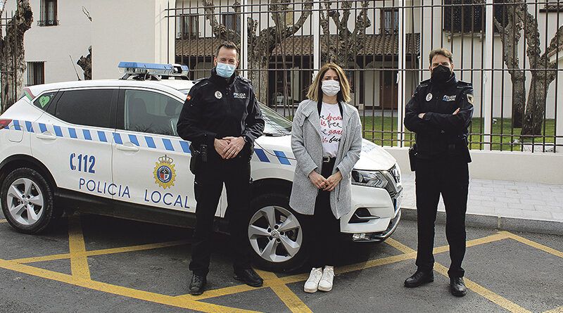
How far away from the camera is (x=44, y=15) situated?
104ft

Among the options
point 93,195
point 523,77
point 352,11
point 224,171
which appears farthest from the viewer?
point 352,11

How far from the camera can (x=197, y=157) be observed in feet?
14.9

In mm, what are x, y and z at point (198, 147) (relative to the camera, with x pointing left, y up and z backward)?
(649, 72, -4547)

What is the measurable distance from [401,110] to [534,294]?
5.79 metres

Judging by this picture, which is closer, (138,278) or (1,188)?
(138,278)

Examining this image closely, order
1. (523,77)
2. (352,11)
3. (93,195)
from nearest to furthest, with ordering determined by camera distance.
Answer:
(93,195), (523,77), (352,11)

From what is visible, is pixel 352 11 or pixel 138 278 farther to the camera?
pixel 352 11

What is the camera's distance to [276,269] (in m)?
5.01

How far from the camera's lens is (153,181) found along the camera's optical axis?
5359mm

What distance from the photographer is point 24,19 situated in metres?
15.2

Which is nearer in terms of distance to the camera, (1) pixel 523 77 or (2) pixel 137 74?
(2) pixel 137 74

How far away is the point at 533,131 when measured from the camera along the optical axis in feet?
30.7

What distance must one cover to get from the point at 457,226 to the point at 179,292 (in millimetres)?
2291

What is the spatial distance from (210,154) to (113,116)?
1627mm

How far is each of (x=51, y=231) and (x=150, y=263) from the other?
5.23 feet

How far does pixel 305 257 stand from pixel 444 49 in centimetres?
205

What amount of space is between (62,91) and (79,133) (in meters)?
0.62

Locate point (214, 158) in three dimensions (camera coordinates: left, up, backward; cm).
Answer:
(53, -2, -455)

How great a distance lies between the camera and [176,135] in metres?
5.30

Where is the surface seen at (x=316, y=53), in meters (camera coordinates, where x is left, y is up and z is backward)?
(-0.63, 1.86, -10.49)

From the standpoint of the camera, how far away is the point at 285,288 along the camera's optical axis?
15.4 feet

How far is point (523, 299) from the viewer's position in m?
4.51
